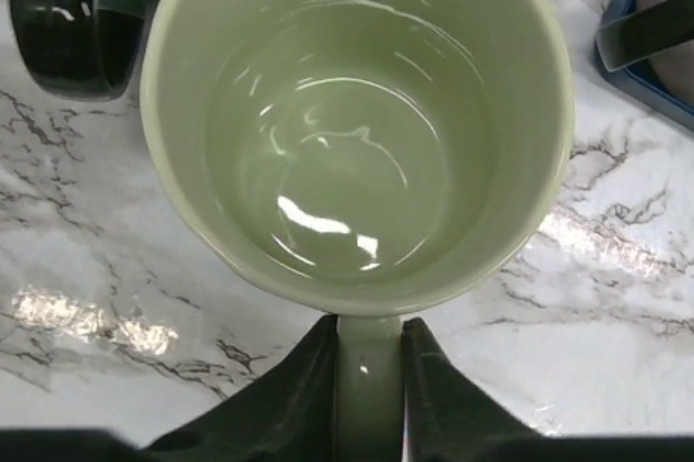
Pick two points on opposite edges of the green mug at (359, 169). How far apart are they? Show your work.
True size ≈ 8.4 cm
Edge pixels: (220, 255), (564, 45)
Size in pixels = √((564 - 220)² + (255 - 45)²) = 403 px
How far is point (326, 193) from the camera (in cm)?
16.0
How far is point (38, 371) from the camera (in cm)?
19.6
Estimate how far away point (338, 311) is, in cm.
12.1
